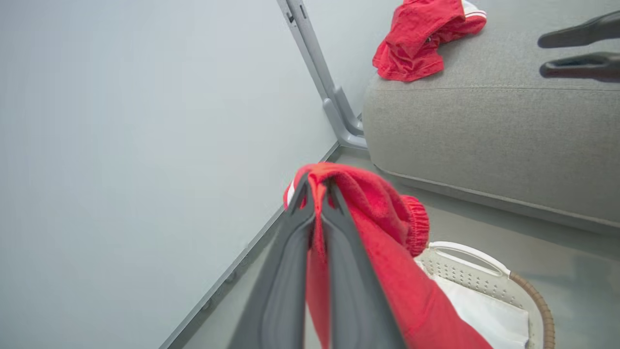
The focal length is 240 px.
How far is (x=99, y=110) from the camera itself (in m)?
0.398

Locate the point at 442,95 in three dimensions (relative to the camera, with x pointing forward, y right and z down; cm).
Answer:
(40.2, 22.7, -12.0)

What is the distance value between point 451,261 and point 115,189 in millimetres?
617

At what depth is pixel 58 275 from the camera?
396 mm

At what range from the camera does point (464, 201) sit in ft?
1.884

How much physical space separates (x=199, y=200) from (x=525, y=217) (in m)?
0.727

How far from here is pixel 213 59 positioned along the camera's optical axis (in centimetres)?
51.5

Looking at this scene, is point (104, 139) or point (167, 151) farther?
point (167, 151)

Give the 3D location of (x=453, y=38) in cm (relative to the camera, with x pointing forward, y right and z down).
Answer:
(42.6, 26.4, -23.5)

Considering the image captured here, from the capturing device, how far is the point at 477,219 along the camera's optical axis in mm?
533

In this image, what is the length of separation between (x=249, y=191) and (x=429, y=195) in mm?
482

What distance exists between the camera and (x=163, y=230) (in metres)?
0.510

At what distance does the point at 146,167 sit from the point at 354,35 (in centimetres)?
74.3

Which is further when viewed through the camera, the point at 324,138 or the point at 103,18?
the point at 324,138

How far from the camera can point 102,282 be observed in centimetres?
44.6

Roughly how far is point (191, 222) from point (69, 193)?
226mm

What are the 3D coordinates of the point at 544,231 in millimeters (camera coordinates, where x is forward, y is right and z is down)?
(460, 479, 134)

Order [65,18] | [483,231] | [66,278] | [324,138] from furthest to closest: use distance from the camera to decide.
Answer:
[324,138] → [483,231] → [66,278] → [65,18]

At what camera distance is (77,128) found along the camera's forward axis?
38.1 centimetres

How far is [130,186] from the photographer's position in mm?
452

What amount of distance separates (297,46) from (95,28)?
0.443 meters

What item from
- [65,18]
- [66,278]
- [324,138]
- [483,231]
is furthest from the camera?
[324,138]

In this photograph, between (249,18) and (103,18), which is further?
(249,18)
